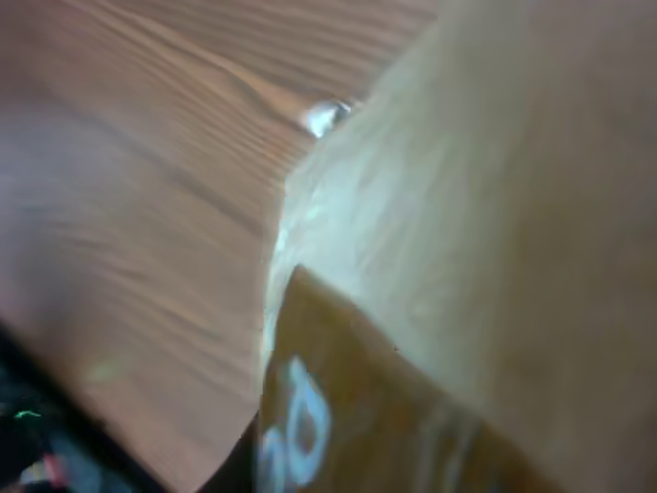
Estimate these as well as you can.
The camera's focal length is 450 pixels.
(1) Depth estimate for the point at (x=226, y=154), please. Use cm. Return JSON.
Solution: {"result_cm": 24}
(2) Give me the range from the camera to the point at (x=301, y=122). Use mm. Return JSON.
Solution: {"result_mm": 212}
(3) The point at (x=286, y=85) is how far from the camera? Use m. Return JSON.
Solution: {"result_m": 0.21}
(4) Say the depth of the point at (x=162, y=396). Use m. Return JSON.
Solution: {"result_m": 0.35}
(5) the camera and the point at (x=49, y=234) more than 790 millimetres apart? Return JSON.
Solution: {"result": false}
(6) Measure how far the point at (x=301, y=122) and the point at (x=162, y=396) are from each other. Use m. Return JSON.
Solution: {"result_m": 0.25}
